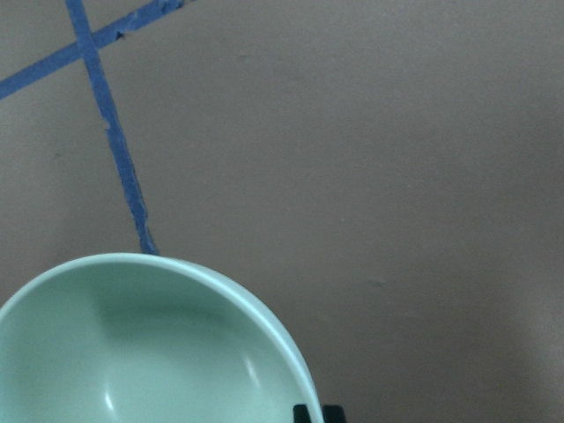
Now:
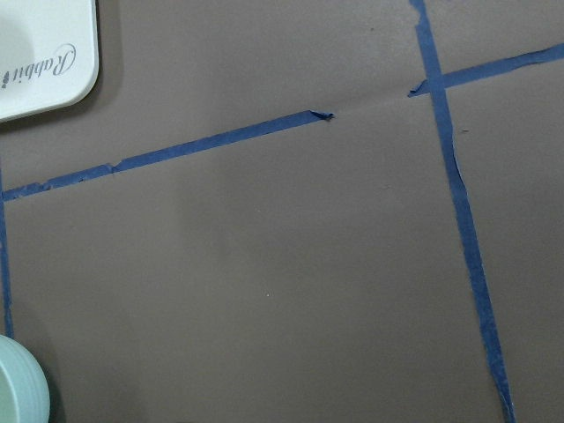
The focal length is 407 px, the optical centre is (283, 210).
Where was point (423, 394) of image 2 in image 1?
out of view
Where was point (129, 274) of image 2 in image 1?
[384, 110]
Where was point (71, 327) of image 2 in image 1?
[279, 230]
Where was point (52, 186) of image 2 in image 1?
out of view
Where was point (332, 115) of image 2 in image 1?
out of view
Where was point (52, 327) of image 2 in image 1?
[239, 238]
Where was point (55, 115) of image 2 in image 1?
out of view
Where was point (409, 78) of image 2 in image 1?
out of view
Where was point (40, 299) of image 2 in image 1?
[204, 196]
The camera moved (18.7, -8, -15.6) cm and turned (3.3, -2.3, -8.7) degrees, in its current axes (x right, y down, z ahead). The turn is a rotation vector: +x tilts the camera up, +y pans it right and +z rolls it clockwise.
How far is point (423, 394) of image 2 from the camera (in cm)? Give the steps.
Same point in image 1: out of view, so can't triangulate
Estimated depth ≈ 27.3 cm
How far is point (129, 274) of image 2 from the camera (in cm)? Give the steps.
Same point in image 1: (384, 110)
Lens distortion: small
Corrected for the turn = (384, 110) rotated by (-3.3, 2.3, 8.7) degrees = (412, 151)
Parallax in x = 412 - 129 = 283 px
Pixels from centre = 412 - 283 = 129 px
Depth = (focal length * move right - pixels from centre * move ahead) / parallax = (407 * 18.7 - 129 * (-15.6)) / 283 = (7610.9 - (-2012.4)) / 283 = 9623.3 / 283 = 34.0 cm
